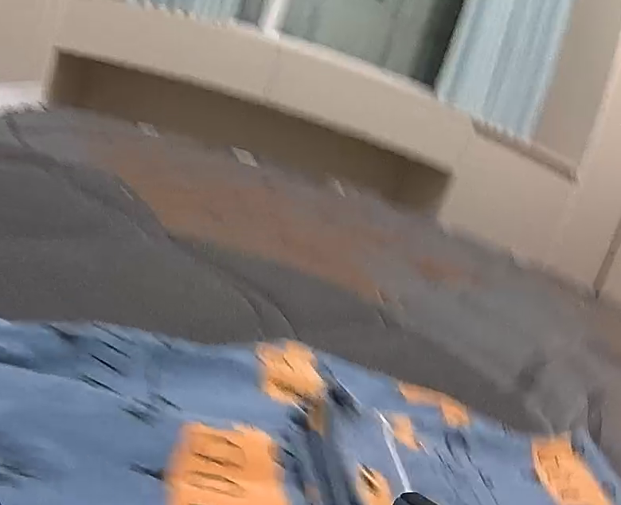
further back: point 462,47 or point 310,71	point 462,47
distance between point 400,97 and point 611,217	1.0 meters
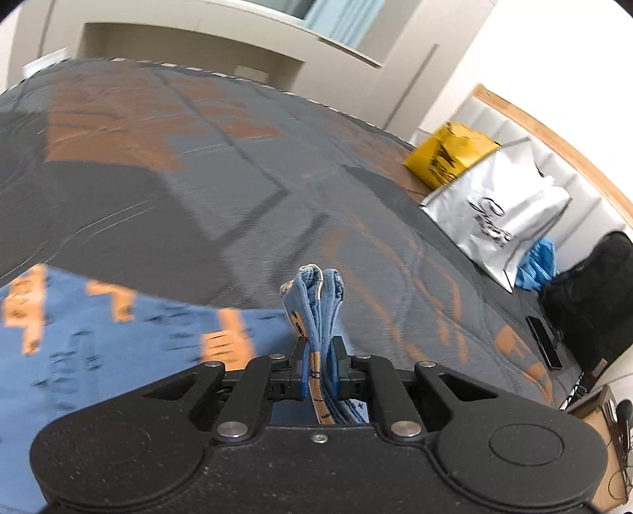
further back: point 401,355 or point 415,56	point 415,56
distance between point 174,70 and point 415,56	1.5 meters
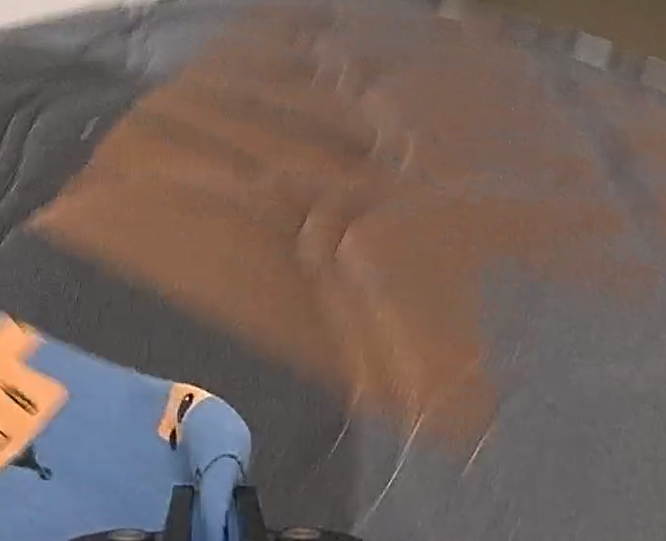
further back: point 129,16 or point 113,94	point 129,16
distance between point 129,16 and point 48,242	0.5 meters
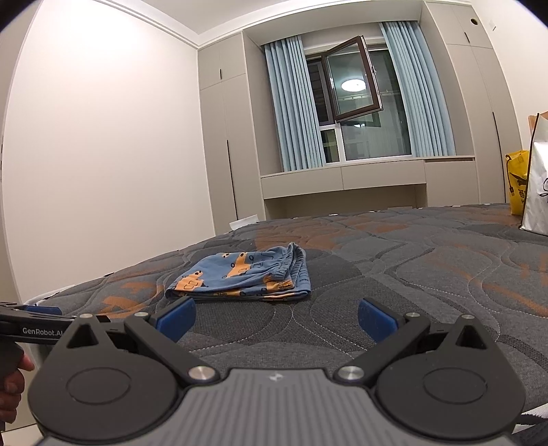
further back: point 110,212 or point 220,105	point 220,105
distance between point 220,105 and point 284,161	0.9 meters
